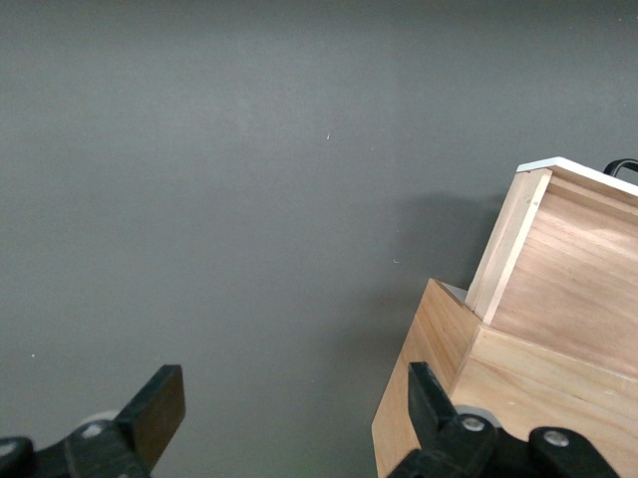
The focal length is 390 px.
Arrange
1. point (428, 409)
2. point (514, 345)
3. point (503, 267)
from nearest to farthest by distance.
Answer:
point (428, 409)
point (514, 345)
point (503, 267)

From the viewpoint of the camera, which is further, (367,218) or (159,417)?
(367,218)

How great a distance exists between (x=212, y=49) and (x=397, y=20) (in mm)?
258

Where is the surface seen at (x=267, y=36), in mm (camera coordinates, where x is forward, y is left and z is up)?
(533, 76, 288)

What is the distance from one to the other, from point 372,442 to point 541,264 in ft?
1.263

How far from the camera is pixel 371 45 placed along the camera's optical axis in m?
0.529

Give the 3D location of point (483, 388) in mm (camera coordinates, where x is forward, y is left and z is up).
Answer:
(371, -157, -141)

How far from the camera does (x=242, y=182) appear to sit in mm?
564

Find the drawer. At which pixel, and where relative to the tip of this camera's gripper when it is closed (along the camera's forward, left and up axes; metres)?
(578, 269), offset (0.278, -0.306, 0.032)

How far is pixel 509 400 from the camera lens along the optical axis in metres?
0.372

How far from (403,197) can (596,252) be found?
0.243m

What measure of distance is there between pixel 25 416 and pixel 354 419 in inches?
21.49

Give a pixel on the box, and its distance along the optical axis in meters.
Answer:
[518, 382], 0.369 meters

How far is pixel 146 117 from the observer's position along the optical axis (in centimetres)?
55.6

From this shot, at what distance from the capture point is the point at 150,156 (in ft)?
1.853

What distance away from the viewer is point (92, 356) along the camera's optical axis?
0.617m

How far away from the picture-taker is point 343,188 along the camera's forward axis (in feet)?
1.835

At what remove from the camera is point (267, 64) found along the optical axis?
53.8cm
